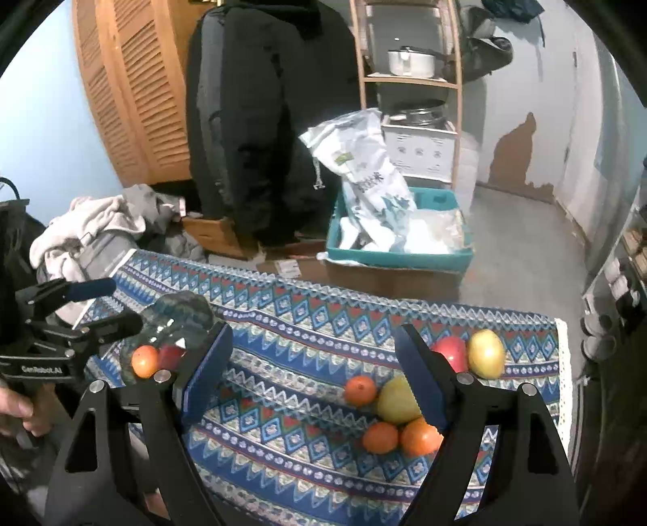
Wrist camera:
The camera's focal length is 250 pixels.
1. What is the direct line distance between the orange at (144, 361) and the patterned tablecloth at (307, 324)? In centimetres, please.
I get 30.8 centimetres.
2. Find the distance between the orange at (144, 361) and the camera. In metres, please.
Somewhere near 0.347 metres.
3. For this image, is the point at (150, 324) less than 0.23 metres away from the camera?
No
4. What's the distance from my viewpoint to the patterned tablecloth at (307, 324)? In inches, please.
I'd say 16.1 inches.
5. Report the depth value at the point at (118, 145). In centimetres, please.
The point at (118, 145) sits about 82.7 centimetres away.
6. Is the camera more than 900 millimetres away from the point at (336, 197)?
No
